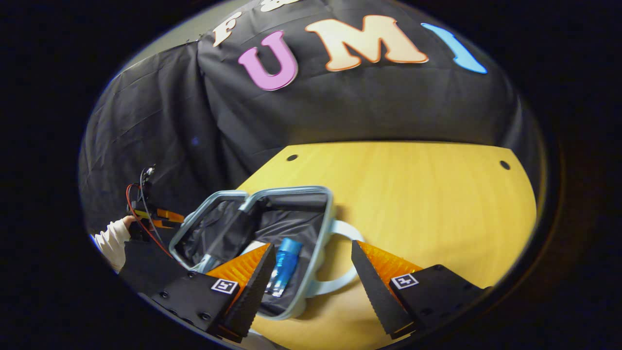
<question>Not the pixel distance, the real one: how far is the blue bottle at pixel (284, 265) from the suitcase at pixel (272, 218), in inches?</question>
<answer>6.7 inches</answer>
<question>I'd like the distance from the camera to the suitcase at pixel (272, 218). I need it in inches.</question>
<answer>15.4 inches</answer>
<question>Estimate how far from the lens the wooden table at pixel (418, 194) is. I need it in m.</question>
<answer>0.314 metres</answer>
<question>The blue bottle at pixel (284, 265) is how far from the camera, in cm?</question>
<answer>24.0 centimetres</answer>
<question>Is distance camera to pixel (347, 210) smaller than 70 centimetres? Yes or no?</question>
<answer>yes</answer>
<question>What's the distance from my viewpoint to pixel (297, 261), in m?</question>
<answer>0.256 metres</answer>
